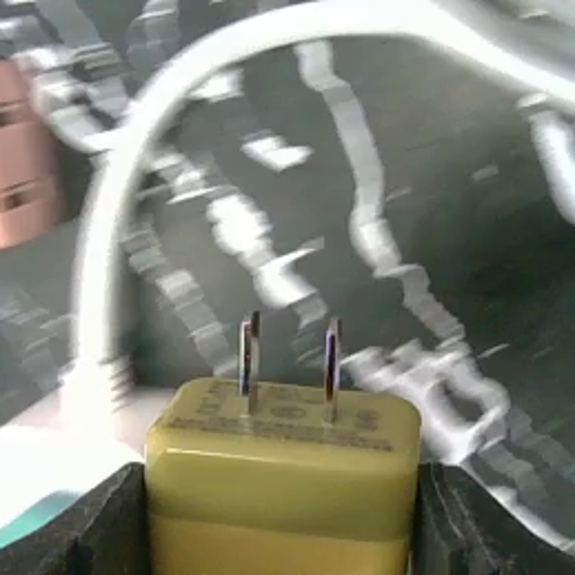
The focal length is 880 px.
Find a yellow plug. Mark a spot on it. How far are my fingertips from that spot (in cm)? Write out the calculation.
Where the fingertips would meet: at (286, 479), depth ≈ 14.9 cm
Yellow plug: at (280, 485), depth ≈ 12.7 cm
Ahead = object depth - fingertip depth = 12.7 - 14.9 = -2.2 cm
Right of the fingertips ≈ 0.0 cm
Down from the fingertips ≈ -0.2 cm
Distance = √(ahead² + right² + down²) = √((-2.2)² + 0.0² + (-0.2)²) = 2.2 cm
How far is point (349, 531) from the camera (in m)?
0.128
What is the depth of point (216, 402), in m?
0.137
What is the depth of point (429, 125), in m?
0.177
